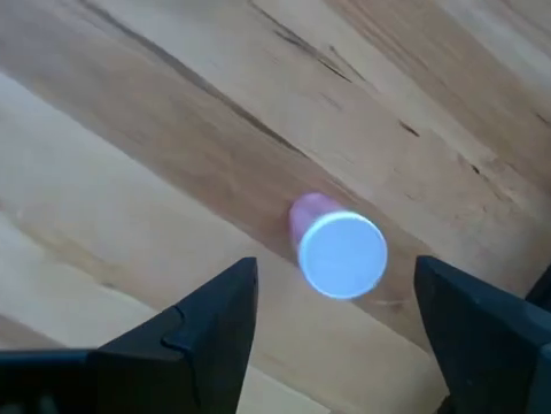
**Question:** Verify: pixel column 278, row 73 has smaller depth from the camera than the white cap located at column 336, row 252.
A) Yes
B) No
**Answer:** B

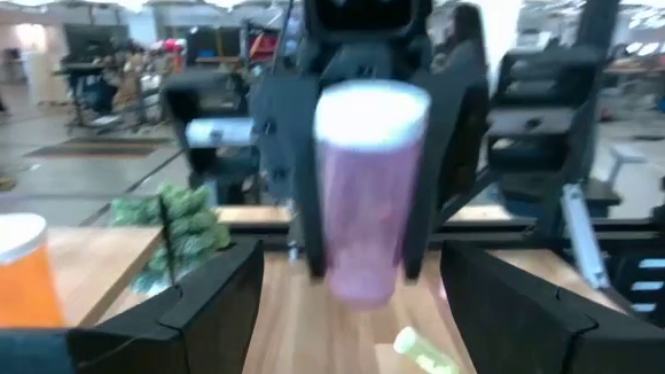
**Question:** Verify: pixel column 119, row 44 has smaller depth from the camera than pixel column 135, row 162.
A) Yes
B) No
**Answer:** B

